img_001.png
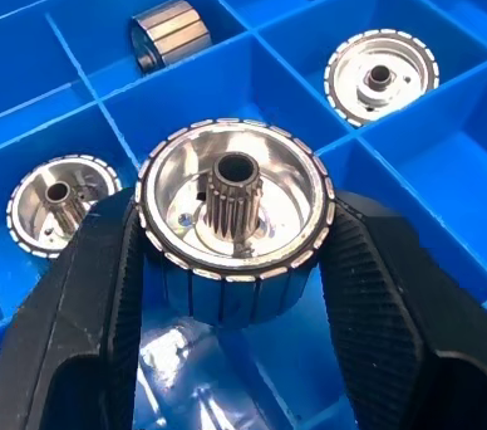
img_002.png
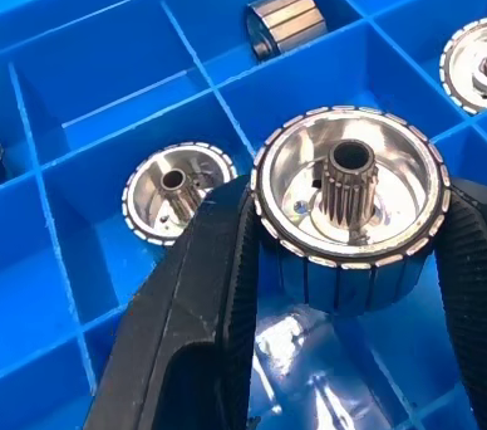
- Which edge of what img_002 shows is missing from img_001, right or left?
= left
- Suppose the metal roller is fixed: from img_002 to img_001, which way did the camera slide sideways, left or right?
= right
